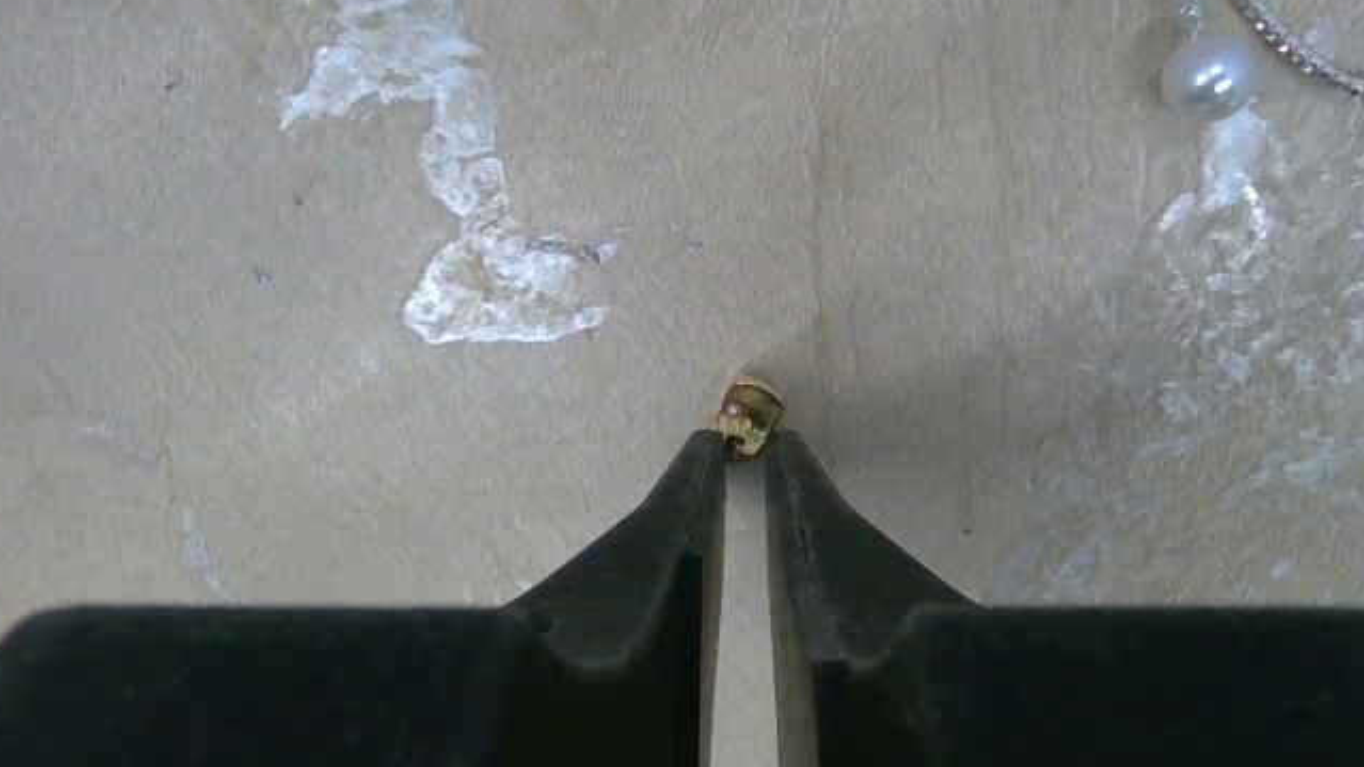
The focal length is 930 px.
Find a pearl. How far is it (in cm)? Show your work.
Pixel: (1211, 69)
Edge pixels: (1209, 35), (1209, 120)
Apparent size = 120 − 35 = 85 px
Actual size ≈ 1.1 cm
Depth = focal length × actual size / apparent size = 930 × 1.1 / 85 = 12.0 cm
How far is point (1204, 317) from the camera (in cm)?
14.0
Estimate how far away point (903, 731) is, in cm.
3.9
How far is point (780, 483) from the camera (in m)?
0.12
